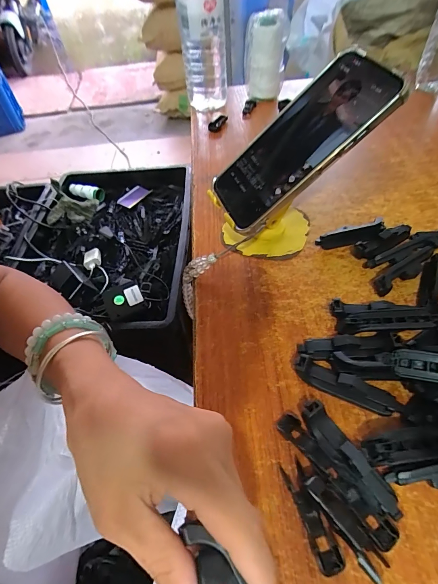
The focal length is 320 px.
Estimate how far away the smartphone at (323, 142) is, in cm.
28.2
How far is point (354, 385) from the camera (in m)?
0.226
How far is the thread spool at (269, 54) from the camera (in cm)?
52.4
